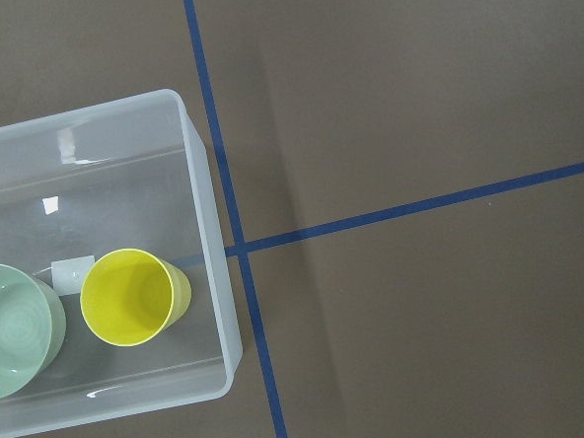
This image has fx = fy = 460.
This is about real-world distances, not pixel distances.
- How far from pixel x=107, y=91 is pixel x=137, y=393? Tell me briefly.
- It's about 29.8 centimetres.
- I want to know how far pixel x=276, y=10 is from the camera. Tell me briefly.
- Roughly 47.2 centimetres from the viewpoint.
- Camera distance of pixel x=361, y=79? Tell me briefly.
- Approximately 45.6 centimetres.
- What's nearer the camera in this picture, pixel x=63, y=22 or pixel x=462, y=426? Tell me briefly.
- Pixel x=462, y=426.
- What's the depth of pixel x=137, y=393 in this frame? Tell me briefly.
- About 38.5 centimetres from the camera.
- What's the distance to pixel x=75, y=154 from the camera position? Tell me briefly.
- 44.2 centimetres from the camera.
